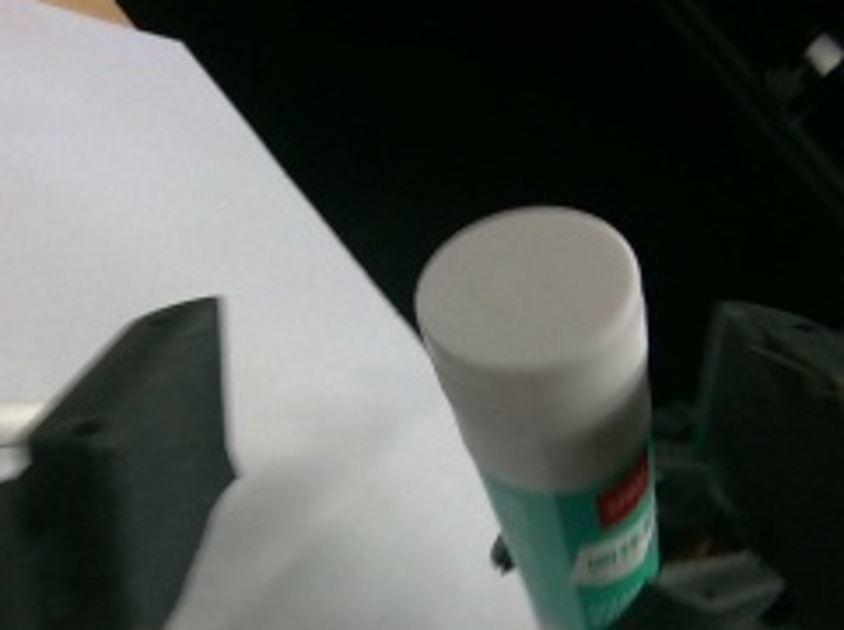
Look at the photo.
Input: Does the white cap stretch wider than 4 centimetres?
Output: No
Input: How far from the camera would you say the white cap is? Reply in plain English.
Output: The range from the camera to the white cap is 8.7 centimetres.
